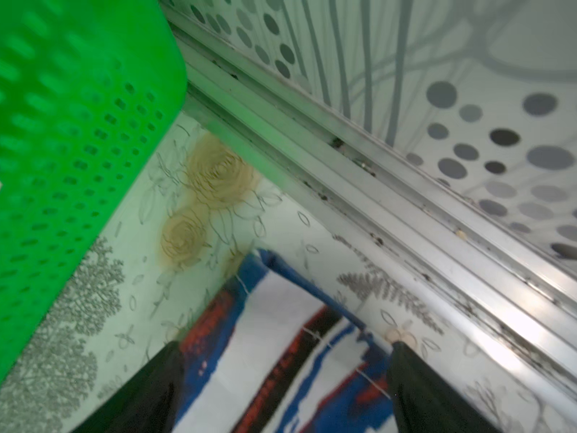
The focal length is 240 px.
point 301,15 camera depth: 13.1 centimetres
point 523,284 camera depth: 14.9 centimetres
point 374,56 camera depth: 12.1 centimetres
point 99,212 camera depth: 13.4 centimetres
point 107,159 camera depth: 11.9 centimetres
